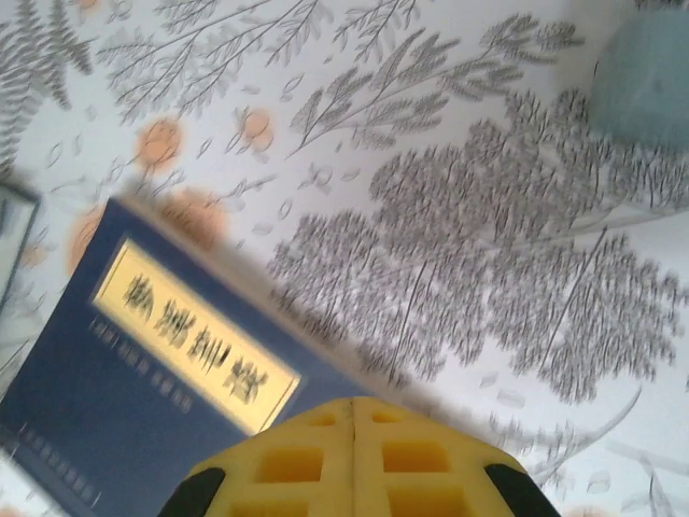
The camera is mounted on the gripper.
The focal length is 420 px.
**Depth estimate for the surface at (371, 210), please. [meters] Digits only.**
0.160

**Along the viewing direction, how far away is the surface at (430, 374)? [meters] Digits only.**
0.154

**How far away does the surface at (562, 455) sit from the point where this was shot? [meters] Digits only.**
0.144

**quick q: the surface at (84, 247) under 0.1 meters from the cam? Write 1 for yes and 0 for no.**
0

**Which object has the greater depth, the surface at (599, 477) or the surface at (72, 18)?**
surface at (72, 18)

**What depth would a depth sensor at the camera report for the surface at (319, 472)? [meters] Digits only.**
0.071

